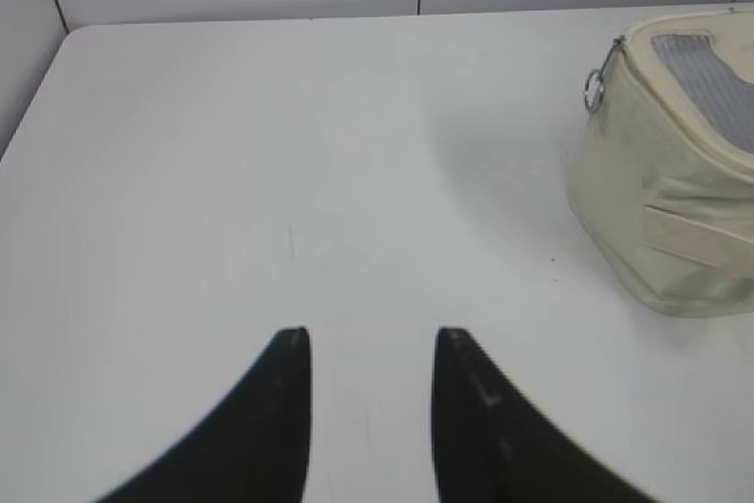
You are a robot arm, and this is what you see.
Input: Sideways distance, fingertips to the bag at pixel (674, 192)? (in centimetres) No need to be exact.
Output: right 18 centimetres
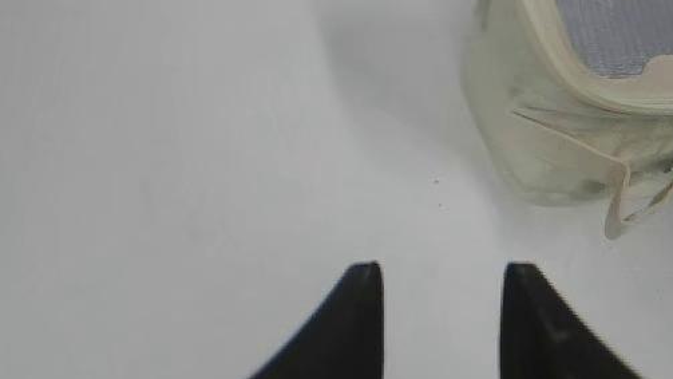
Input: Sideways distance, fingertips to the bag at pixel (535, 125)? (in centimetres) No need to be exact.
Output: right 6 centimetres
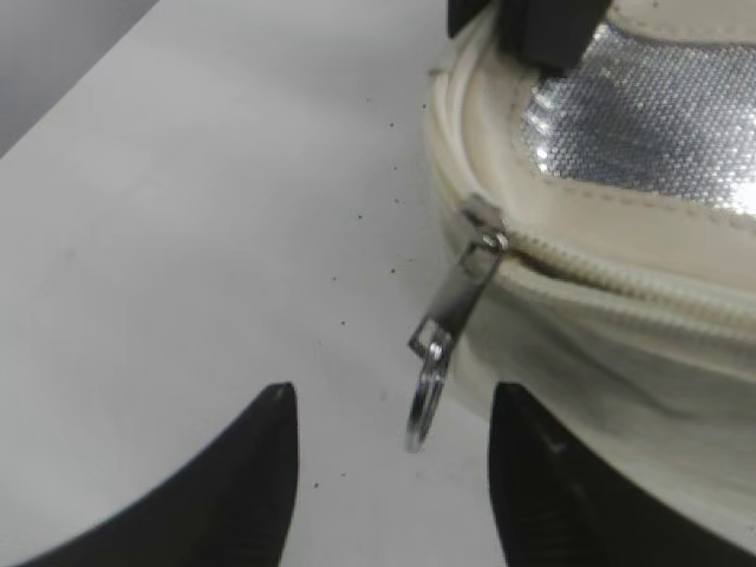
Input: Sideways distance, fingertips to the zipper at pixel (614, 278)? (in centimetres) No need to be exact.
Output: right 4 centimetres
